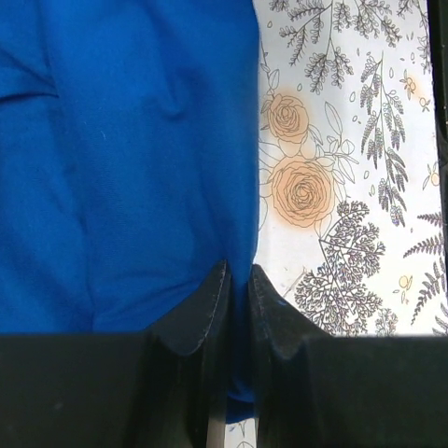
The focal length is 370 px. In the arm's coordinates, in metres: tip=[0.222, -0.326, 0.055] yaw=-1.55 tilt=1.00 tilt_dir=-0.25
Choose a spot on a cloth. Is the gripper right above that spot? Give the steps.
Cloth: at (105, 116)
Where the gripper would land: (239, 271)
Error right in the image ≈ -0.053 m
Error up in the image ≈ 0.062 m
Image right, in the arm's axes = (cos(yaw), sin(yaw)) = (cos(-1.55), sin(-1.55)) = (0.021, -1.000)
Image up, in the arm's axes = (-sin(yaw), cos(yaw)) = (1.000, 0.021)
Move = error right × image right + error up × image up = -0.053 × (0.021, -1.000) + 0.062 × (1.000, 0.021) = (0.061, 0.054) m
Target = tip + move = (0.222, -0.326) + (0.061, 0.054) = (0.283, -0.272) m
Distance to move = √(0.061² + 0.054²) = 0.081 m
Lined up (within 0.02 m)? 0.081 ≥ 0.02, so no
